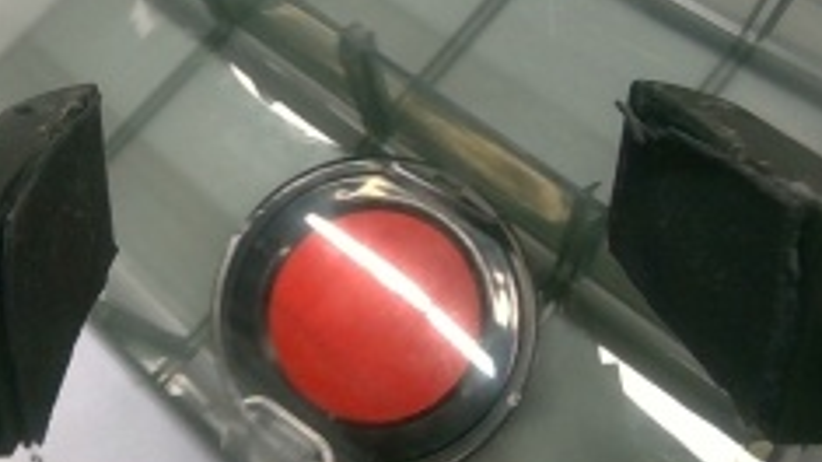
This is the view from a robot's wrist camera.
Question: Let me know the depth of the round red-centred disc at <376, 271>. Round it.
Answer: about 15 cm

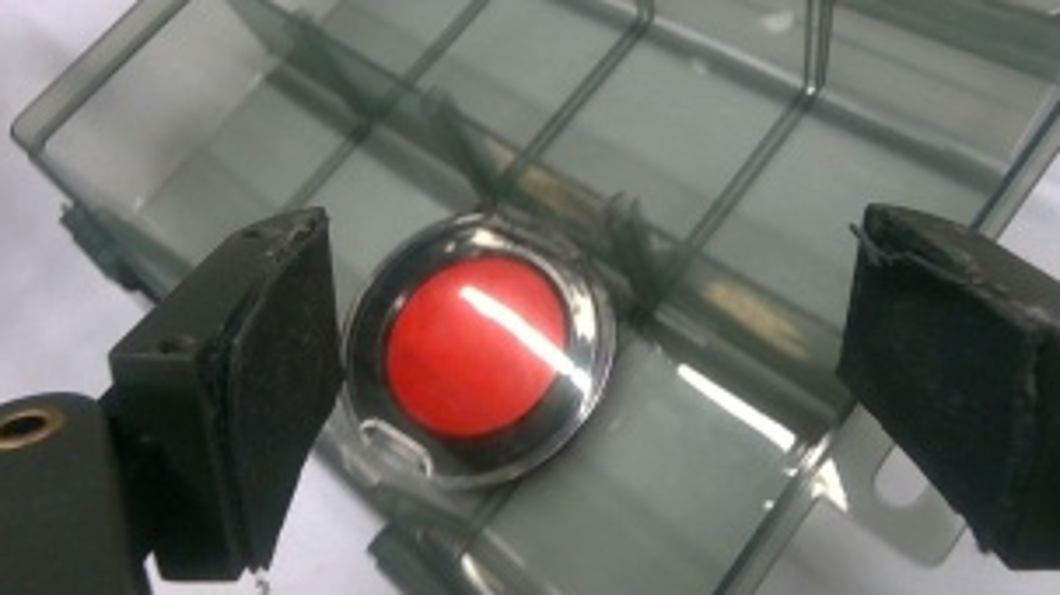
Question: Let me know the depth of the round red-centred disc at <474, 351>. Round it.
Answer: about 16 cm

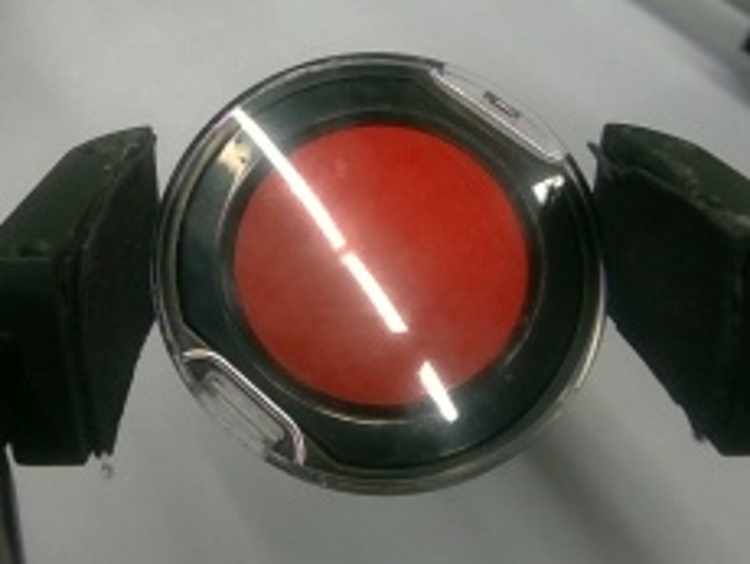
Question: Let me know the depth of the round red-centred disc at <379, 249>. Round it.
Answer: about 8 cm

